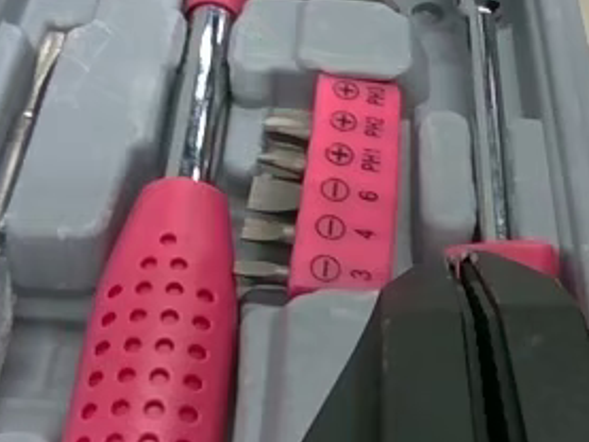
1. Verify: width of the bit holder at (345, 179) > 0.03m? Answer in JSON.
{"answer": false}
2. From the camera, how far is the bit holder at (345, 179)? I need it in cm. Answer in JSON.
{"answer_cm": 13.5}
